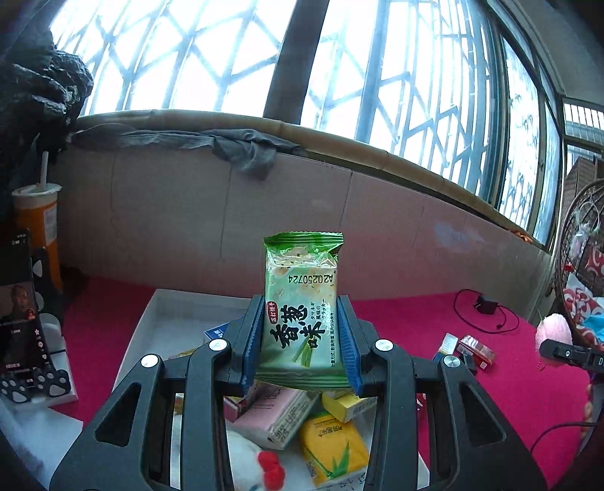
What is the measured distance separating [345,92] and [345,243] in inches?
17.03

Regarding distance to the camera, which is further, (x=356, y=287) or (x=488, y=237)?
(x=488, y=237)

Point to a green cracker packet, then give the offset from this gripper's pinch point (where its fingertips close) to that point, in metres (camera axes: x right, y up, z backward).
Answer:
(302, 303), offset (0.002, 0.009, 0.023)

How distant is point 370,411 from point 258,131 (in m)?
0.41

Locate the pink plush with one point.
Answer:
(553,331)

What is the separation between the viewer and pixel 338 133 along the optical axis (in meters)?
0.56

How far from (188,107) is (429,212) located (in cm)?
61.5

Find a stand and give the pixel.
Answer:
(55, 381)

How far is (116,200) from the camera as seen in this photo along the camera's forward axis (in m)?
0.28

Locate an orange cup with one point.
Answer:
[36,223]

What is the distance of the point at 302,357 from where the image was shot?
9.4cm

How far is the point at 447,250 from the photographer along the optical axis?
52.7 cm

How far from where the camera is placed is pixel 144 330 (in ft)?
0.71

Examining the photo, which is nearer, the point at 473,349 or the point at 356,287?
the point at 473,349

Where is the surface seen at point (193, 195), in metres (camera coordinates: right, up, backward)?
(-0.157, 0.078, -0.317)

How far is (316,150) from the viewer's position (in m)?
0.38

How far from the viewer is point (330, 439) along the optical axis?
5.83 inches

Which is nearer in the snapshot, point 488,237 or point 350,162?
point 350,162

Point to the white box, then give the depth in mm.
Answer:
(158, 314), 279 mm

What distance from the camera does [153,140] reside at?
261 mm

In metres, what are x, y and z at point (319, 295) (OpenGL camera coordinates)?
(0.010, -0.023, -0.109)

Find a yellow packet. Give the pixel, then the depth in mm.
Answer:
[332,446], 141 mm

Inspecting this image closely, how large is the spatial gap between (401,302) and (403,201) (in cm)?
23.2
